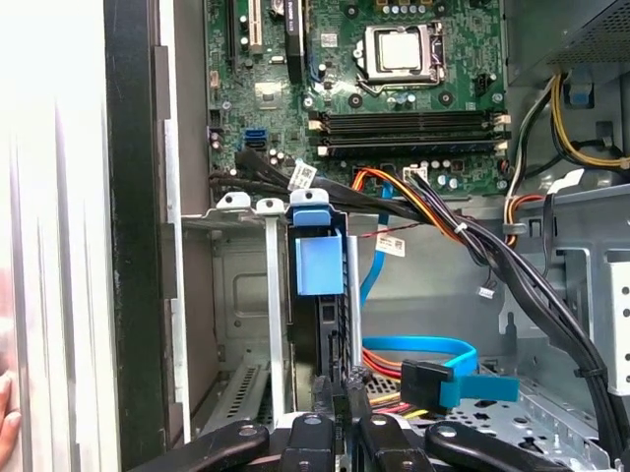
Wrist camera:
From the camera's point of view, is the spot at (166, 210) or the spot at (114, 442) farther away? The spot at (114, 442)
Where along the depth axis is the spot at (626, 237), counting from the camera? 206 millimetres
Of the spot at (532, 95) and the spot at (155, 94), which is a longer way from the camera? The spot at (532, 95)
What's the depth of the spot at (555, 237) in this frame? 264 millimetres
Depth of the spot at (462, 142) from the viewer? 296 millimetres
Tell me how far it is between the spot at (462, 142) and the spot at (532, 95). 95 millimetres
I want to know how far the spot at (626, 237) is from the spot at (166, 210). 233 millimetres
